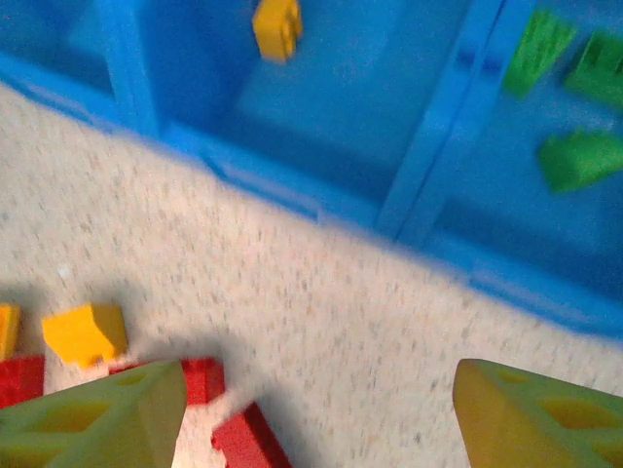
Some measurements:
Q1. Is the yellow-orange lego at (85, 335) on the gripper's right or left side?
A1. left

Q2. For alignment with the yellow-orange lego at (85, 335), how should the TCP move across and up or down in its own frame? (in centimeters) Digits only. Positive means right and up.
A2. -13.5, -7.7

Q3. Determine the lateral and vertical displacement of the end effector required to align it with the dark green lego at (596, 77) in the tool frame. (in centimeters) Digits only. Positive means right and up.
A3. 17.5, 5.8

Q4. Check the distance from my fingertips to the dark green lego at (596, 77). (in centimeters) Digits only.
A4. 26.4

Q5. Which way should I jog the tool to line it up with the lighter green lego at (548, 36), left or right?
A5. right

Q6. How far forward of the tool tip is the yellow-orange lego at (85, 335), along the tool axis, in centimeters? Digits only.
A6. 10.4

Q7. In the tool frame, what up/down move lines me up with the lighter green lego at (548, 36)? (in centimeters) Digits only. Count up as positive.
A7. 8.1

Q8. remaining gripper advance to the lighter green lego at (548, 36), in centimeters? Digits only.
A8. 20.8

